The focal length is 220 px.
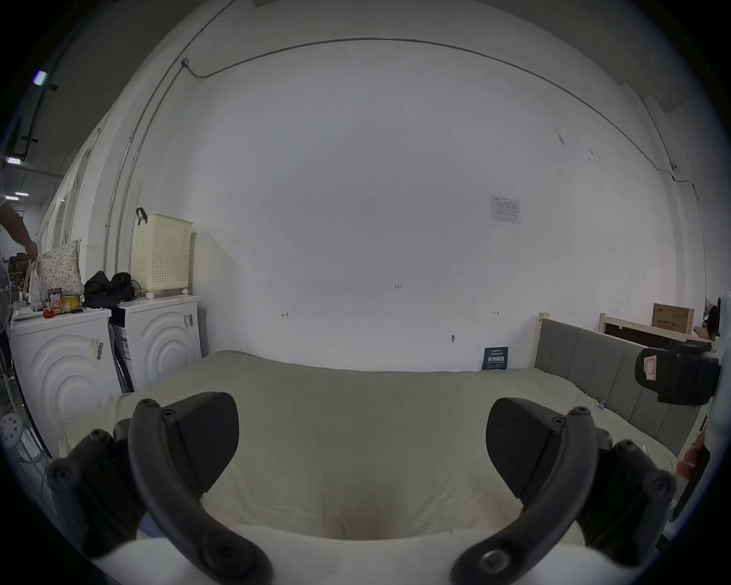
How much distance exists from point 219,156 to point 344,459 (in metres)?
1.933

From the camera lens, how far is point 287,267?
47.91 inches

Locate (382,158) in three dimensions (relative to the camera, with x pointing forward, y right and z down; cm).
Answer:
(115.2, 9.8, -79.7)

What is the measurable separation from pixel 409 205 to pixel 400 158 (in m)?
0.310

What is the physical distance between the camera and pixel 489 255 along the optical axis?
3.757 feet

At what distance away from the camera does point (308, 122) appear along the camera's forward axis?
116.2 cm

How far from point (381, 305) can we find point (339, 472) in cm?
86.4

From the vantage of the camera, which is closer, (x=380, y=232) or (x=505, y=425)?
(x=505, y=425)

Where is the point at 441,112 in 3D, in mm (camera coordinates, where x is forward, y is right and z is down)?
(1100, 509, -1207)

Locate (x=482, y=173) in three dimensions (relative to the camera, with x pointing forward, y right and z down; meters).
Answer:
(1.114, 0.719, -0.735)

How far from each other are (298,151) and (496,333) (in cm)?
166.9

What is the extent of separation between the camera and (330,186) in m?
1.180

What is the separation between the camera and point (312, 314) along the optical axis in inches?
47.97

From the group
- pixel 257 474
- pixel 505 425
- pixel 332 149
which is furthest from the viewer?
pixel 332 149

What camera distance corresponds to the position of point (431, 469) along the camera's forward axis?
446mm

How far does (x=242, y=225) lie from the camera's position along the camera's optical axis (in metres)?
1.222

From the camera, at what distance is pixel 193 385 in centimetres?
71.7

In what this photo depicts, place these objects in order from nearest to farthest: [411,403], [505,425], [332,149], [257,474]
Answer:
[505,425], [257,474], [411,403], [332,149]

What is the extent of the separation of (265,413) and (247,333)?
0.735 meters

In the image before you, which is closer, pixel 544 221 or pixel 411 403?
pixel 411 403

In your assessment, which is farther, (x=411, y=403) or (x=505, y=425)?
(x=411, y=403)

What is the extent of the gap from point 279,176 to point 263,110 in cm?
69.3

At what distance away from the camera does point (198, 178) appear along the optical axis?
4.013 ft
